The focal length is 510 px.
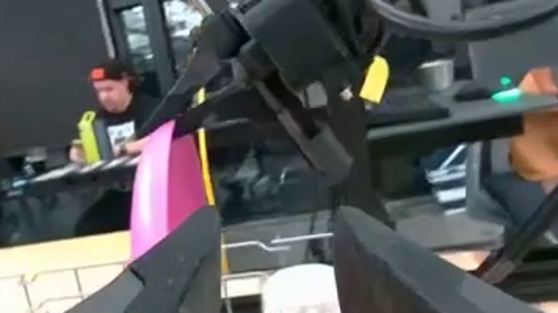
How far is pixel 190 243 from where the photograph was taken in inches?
3.35

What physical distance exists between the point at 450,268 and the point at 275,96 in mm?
229

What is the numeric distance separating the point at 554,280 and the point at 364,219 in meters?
0.687

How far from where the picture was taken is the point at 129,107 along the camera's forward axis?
2164 millimetres

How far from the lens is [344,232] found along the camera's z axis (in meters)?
0.102

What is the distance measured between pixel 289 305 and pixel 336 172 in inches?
8.91

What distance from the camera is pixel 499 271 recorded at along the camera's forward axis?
71.6 cm

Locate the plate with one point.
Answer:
(165, 185)

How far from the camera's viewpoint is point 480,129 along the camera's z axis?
3.978ft

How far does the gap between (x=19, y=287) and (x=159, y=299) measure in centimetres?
99.4

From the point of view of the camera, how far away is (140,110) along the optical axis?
7.198 ft

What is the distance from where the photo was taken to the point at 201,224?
3.74 inches

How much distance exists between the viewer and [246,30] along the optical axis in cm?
27.5

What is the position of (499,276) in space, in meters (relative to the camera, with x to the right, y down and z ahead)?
(0.289, 0.159, 0.714)

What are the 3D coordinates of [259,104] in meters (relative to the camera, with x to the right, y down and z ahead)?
(-0.013, -0.032, 0.309)
